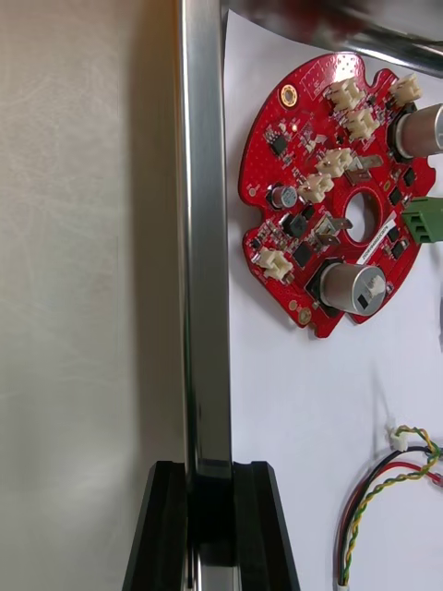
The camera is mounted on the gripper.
The camera is separated from the spot at pixel x=39, y=220 by 10 centimeters.
The camera is separated from the spot at pixel x=83, y=295 by 10 centimeters.
The camera is separated from the spot at pixel x=105, y=46 by 10 centimeters.
The camera is separated from the spot at pixel x=299, y=46 by 13 centimeters.
The camera is separated from the spot at pixel x=410, y=270 by 16 centimeters.
